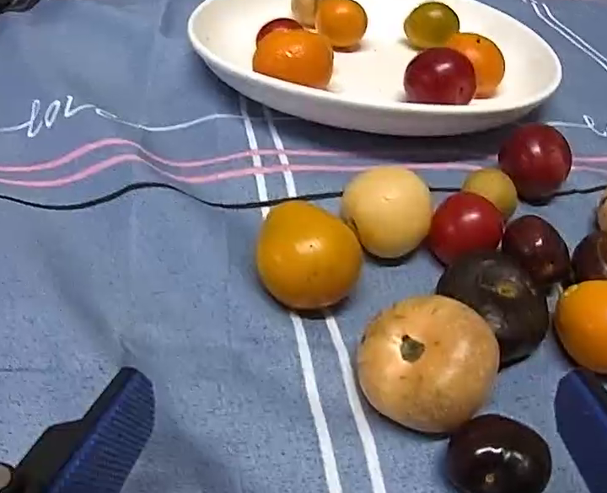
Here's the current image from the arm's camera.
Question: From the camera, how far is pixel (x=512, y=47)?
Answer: Approx. 0.350 m

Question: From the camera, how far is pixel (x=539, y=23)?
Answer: Approx. 0.430 m

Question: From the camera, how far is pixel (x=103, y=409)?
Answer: Approx. 0.095 m

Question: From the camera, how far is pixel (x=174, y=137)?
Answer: Approx. 0.273 m

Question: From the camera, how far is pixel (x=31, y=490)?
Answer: Approx. 0.069 m

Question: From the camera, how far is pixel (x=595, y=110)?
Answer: Approx. 0.323 m

